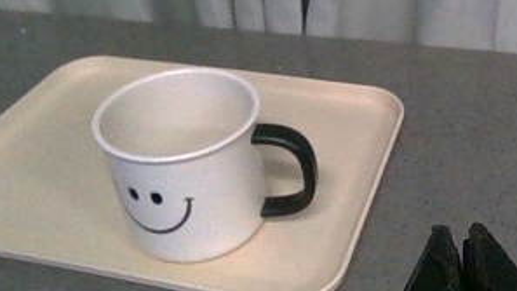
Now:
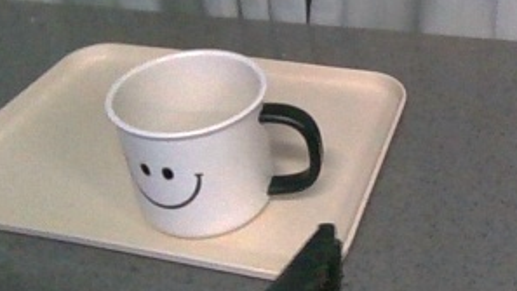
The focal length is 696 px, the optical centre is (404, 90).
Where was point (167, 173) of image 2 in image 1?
[156, 197]
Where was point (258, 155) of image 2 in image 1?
[251, 178]
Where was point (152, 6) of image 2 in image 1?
[145, 15]
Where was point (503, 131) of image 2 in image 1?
[504, 148]
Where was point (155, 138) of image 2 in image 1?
[144, 162]
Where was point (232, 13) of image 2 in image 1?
[227, 23]
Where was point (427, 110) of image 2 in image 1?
[425, 126]
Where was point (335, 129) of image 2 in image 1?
[330, 147]
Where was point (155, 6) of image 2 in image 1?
[148, 15]
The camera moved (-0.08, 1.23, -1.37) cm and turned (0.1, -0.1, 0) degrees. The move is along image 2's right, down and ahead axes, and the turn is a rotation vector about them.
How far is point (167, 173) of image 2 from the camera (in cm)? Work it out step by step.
In image 1: (156, 197)
Lens distortion: small
Corrected for the turn = (156, 197) rotated by (-0.1, 0.1, 0) degrees = (157, 198)
Shift in y = 198 − 173 = 25 px
Pixels from centre = 198 − 90 = 108 px
Depth = (focal length × move down − pixels from centre × move ahead) ÷ shift = (696 × 1.23 − 108 × (-1.37)) ÷ 25 = (856.08 − (-147.96)) ÷ 25 = 1004.04 ÷ 25 = 40.2 cm
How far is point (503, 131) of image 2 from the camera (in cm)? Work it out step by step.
In image 1: (504, 148)
Lens distortion: small
Corrected for the turn = (504, 148) rotated by (-0.1, 0.1, 0) degrees = (505, 149)
Shift in y = 149 − 131 = 18 px
Pixels from centre = 149 − 90 = 59 px
Depth = (focal length × move down − pixels from centre × move ahead) ÷ shift = (696 × 1.23 − 59 × (-1.37)) ÷ 18 = (856.08 − (-80.83)) ÷ 18 = 936.91 ÷ 18 = 52.1 cm
